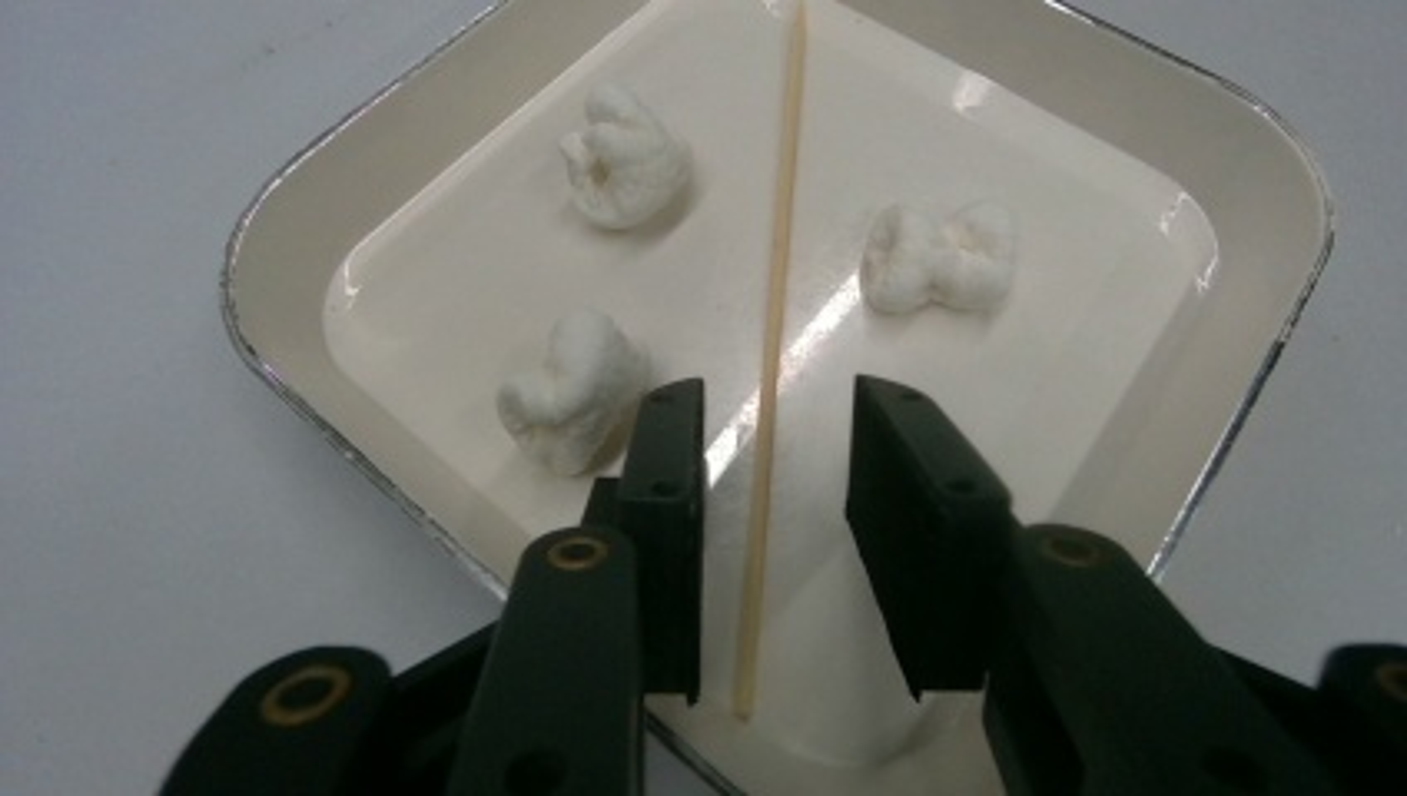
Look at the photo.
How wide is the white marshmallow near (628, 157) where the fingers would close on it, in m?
0.021 m.
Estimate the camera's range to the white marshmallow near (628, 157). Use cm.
12.7 cm.
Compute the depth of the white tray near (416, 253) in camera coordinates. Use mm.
139 mm.
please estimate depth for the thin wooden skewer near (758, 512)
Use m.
0.118 m.
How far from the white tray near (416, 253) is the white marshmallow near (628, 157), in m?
0.046 m.
